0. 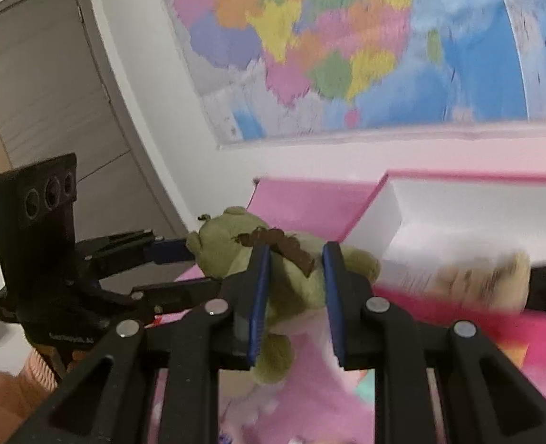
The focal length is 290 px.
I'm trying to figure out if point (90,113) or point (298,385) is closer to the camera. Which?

Point (298,385), I think.

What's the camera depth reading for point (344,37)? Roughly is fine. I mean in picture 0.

I'd estimate 35 cm.

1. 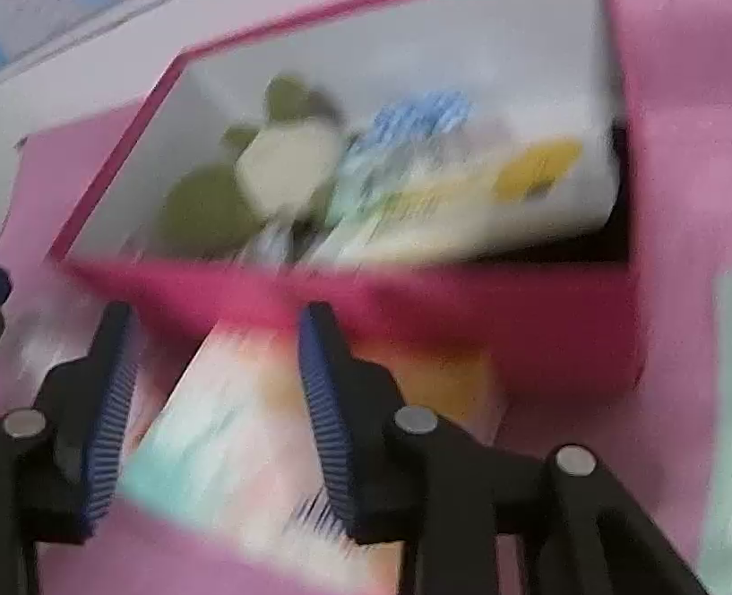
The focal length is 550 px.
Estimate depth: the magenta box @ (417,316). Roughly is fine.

It's roughly 17 cm from the lens.

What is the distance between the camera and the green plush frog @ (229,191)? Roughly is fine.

The depth is 30 cm.

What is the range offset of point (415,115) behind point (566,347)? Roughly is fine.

14 cm more distance.

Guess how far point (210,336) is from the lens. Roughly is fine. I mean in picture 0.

Roughly 8 cm.

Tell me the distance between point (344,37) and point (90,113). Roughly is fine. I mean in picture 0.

Roughly 135 cm in a straight line.

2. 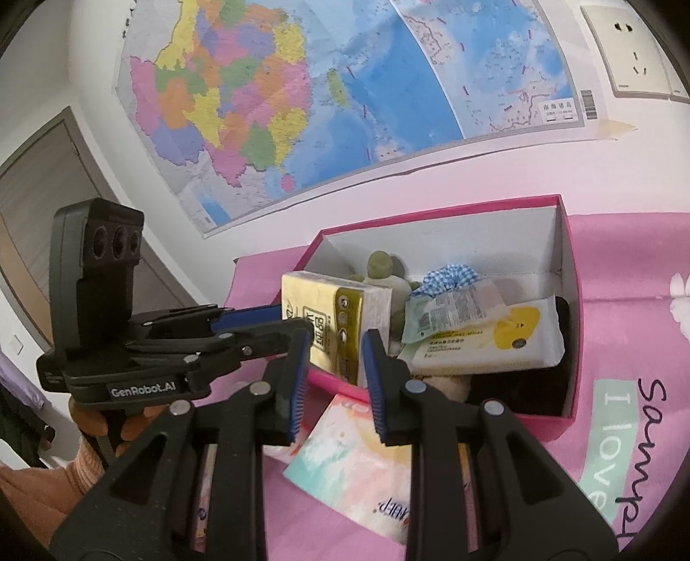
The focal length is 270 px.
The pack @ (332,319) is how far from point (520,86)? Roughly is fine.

Just about 25 cm.

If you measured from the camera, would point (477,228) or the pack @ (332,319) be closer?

The pack @ (332,319) is closer.

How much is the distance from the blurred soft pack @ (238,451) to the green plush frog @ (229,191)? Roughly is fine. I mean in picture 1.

Just about 16 cm.

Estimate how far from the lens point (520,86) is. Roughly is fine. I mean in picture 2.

Its depth is about 15 cm.

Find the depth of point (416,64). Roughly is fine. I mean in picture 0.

That's 30 cm.

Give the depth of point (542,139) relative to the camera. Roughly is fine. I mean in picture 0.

Around 23 cm.

